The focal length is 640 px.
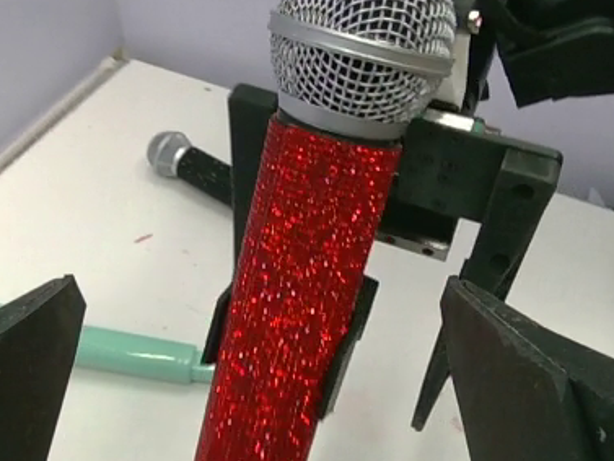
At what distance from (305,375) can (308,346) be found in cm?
1.1

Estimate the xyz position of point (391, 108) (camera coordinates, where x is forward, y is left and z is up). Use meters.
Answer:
(0.167, -0.022, 0.032)

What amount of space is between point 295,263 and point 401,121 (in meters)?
0.05

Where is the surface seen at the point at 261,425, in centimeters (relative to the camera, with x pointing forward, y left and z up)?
(20.3, 1.5, -6.2)

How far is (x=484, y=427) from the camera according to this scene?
0.12 m

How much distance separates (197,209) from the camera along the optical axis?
692 millimetres

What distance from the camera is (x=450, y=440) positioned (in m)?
0.54

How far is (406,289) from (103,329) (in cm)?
29.4

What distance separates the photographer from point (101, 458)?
1.635 feet

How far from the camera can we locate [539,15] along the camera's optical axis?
0.960ft

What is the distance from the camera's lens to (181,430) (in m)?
0.52

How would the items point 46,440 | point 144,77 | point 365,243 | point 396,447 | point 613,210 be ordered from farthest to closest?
point 144,77, point 613,210, point 396,447, point 365,243, point 46,440

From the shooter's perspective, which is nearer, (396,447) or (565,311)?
(396,447)

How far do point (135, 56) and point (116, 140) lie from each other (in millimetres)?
213

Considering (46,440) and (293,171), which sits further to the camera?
(293,171)

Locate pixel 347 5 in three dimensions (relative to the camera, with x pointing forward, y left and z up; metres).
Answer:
(0.159, -0.010, 0.056)

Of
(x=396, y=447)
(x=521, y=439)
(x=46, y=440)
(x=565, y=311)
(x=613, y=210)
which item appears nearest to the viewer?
(x=521, y=439)

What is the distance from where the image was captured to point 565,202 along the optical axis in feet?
2.48

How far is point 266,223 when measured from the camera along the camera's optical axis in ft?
0.61

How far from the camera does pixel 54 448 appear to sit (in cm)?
49.9

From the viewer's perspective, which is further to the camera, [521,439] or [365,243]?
[365,243]

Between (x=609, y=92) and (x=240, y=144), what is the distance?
17.9cm

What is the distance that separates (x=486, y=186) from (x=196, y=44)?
0.68m
